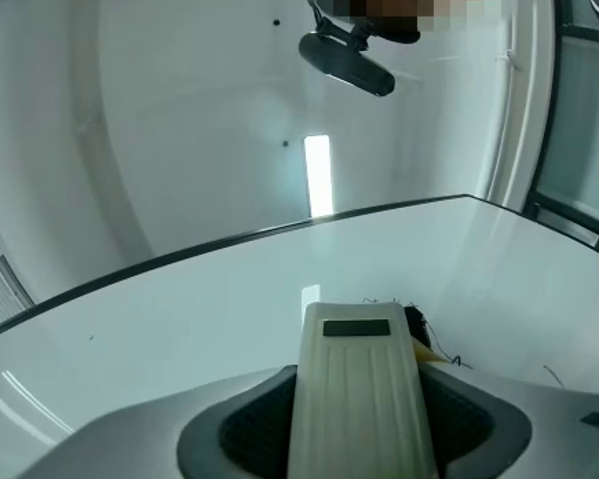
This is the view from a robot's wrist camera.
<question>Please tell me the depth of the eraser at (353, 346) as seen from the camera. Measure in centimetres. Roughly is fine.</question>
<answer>9</answer>
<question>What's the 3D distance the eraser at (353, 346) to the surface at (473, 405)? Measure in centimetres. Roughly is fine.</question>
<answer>6</answer>
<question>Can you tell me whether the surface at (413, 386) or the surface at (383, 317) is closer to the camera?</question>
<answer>surface at (413, 386)</answer>
